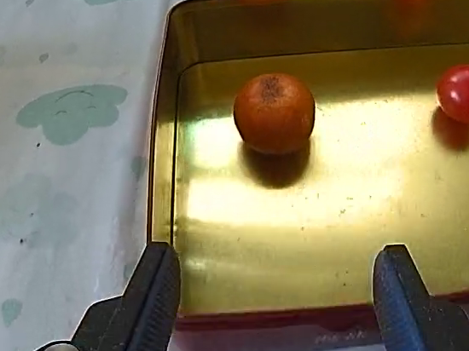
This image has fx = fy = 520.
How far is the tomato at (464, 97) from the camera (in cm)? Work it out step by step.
Physical size: about 3.1 cm
Edge pixels: (464, 65), (464, 123)
Apparent size = 123 - 65 = 58 px
Distance from the camera = focal length * physical size / apparent size = 520 * 3.1 / 58 = 27.8 cm
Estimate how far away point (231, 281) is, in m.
0.227
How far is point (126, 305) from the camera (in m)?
0.092
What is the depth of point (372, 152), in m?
0.270
